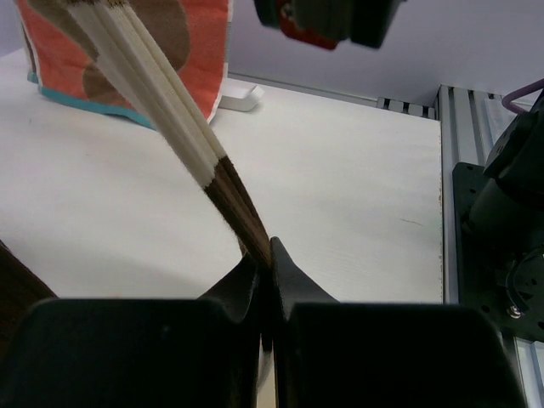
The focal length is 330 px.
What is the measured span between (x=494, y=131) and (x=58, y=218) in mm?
538

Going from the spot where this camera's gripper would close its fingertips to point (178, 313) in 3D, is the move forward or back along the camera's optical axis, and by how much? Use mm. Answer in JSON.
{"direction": "back", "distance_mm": 115}

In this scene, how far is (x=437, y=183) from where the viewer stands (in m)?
0.380

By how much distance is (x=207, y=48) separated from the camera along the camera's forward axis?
0.400 m

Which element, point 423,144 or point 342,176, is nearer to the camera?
point 342,176

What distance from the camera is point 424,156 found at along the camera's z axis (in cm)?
41.3

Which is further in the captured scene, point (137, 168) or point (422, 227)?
point (137, 168)

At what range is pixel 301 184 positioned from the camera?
0.368m

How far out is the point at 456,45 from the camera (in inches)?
19.61

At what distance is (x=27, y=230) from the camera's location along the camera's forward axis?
1.012 ft

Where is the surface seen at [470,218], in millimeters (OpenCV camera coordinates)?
(186, 12, 311)

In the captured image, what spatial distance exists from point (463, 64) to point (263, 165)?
1.223 ft

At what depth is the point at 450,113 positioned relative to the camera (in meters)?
0.483

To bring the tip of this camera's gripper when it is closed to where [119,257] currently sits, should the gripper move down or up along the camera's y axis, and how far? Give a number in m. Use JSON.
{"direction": "down", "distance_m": 0.028}

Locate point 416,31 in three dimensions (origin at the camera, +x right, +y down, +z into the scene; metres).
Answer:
(0.218, -0.264, 0.502)

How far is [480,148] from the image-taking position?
1.385 feet

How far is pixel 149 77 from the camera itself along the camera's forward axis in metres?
0.079

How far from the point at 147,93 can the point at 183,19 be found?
1.174 feet

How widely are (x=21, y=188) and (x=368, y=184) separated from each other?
0.371m

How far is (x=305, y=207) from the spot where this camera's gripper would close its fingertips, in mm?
199

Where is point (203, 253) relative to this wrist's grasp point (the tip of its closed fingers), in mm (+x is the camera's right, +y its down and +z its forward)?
(-59, 25, 150)

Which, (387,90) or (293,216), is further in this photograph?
(387,90)

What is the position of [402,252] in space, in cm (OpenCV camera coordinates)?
(12.1, 4.3, 31.1)

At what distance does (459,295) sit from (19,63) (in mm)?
700

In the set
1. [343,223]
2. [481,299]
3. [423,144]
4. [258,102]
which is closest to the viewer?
[481,299]

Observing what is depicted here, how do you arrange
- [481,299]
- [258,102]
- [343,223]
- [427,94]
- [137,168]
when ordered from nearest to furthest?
1. [481,299]
2. [343,223]
3. [137,168]
4. [258,102]
5. [427,94]

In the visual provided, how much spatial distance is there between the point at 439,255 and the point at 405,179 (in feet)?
0.342
